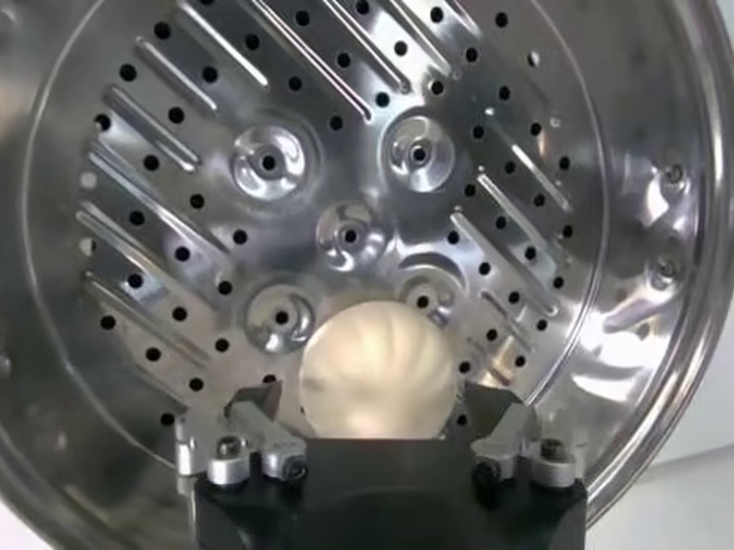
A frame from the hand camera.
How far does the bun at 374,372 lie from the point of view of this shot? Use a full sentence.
Seen from the camera, the bun at 374,372 lies at a depth of 21.5 cm.
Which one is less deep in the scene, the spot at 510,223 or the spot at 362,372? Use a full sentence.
In this photo, of the spot at 510,223 and the spot at 362,372, the one closer to the camera is the spot at 362,372.
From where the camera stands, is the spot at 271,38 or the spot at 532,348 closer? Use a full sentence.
Comparing the spot at 271,38 with the spot at 532,348, the nearer to the camera is the spot at 271,38.
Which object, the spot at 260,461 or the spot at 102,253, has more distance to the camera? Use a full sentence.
In terms of distance to the camera, between the spot at 260,461 and the spot at 102,253 the larger belongs to the spot at 102,253.
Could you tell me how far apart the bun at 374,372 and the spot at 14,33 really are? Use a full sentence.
The direct distance between the bun at 374,372 and the spot at 14,33 works out to 18.0 cm.
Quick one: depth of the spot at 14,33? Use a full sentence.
The range from the camera to the spot at 14,33 is 15.5 cm.
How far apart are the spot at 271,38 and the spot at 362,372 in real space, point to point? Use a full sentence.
A straight line from the spot at 271,38 to the spot at 362,372 would be 15.0 cm long.
